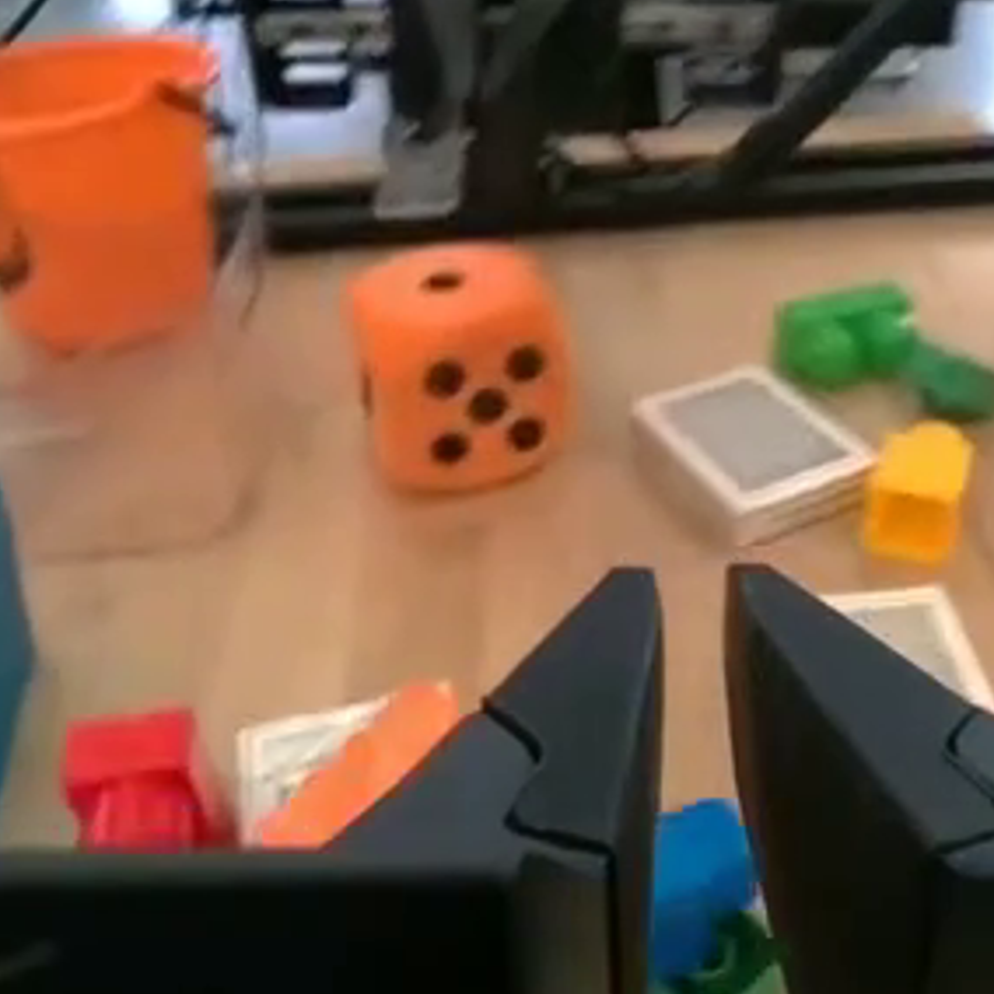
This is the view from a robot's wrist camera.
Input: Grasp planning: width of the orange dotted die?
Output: 83 mm
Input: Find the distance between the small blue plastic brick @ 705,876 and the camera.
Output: 261 mm
